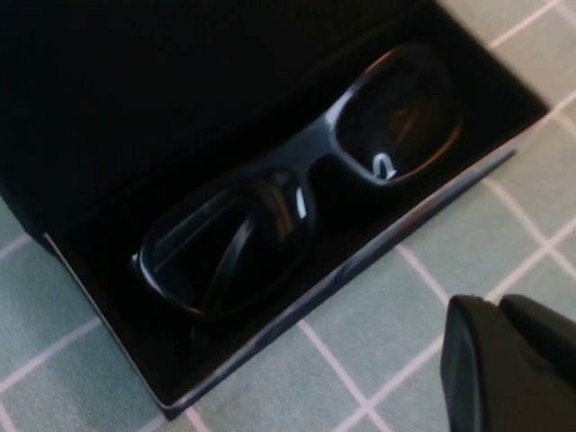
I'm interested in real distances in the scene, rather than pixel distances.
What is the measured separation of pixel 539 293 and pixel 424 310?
43mm

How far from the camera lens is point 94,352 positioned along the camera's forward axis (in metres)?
0.188

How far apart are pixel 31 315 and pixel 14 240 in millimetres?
29

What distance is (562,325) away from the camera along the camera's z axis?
0.098 m

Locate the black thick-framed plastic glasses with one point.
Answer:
(301, 184)

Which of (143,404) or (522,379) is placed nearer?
(522,379)

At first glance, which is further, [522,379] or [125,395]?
[125,395]

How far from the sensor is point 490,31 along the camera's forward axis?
24.2 centimetres

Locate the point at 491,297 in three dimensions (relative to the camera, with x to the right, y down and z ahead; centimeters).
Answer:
(7.5, 2.7, 19.8)

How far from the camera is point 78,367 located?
0.186 meters

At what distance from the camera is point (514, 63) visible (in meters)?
0.236

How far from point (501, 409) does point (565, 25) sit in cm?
23.4

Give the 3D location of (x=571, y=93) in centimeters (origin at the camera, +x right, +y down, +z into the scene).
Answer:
(12.2, -5.6, 23.4)

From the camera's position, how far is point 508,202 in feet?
0.697

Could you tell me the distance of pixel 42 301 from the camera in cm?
19.3

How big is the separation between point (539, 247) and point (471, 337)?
0.426 ft

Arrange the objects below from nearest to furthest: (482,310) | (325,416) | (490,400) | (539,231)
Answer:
(490,400) < (482,310) < (325,416) < (539,231)

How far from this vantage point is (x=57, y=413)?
0.593 feet
